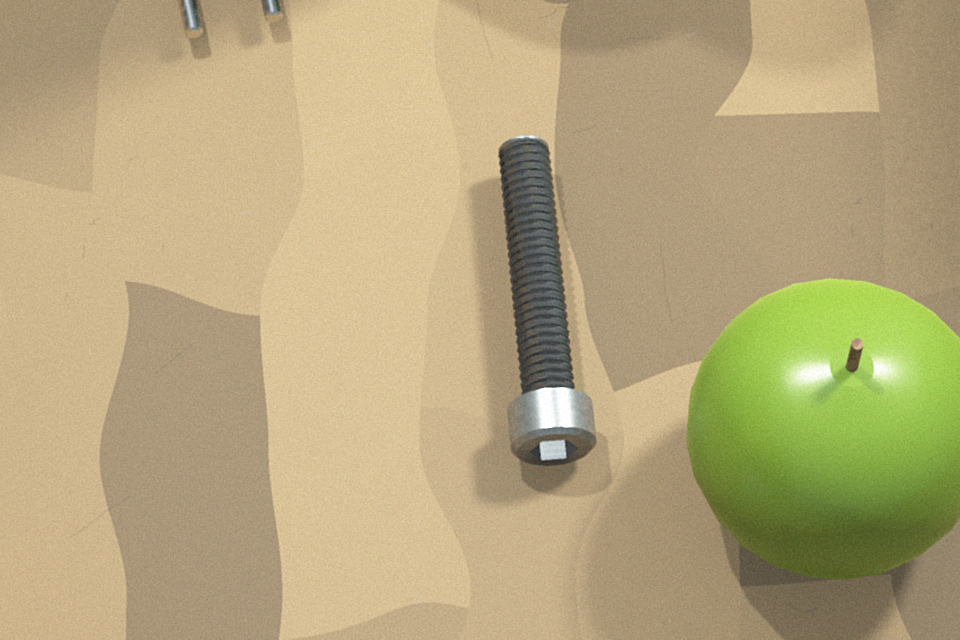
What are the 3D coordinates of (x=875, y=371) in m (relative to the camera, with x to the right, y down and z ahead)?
(0.078, 0.010, 0.556)

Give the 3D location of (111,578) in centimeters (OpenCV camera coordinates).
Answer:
(-7.9, 5.5, 59.9)

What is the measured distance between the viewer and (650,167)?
2.115ft

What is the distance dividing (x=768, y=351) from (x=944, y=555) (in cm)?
7.1

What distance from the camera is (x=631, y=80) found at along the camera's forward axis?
0.656m

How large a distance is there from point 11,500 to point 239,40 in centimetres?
12.6

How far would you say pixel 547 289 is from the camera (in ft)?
2.016

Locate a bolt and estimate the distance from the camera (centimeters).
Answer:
(540, 315), 61.1 centimeters

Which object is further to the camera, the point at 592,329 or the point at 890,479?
the point at 592,329

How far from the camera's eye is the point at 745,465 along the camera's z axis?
1.839ft

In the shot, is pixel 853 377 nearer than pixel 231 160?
Yes

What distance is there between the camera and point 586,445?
601 mm

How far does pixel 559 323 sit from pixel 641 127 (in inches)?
2.44

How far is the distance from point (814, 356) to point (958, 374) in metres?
0.031

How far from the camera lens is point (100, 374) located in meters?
0.622

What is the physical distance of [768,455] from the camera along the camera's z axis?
21.93 inches

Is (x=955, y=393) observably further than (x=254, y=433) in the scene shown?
No

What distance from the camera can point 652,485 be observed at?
0.608 metres
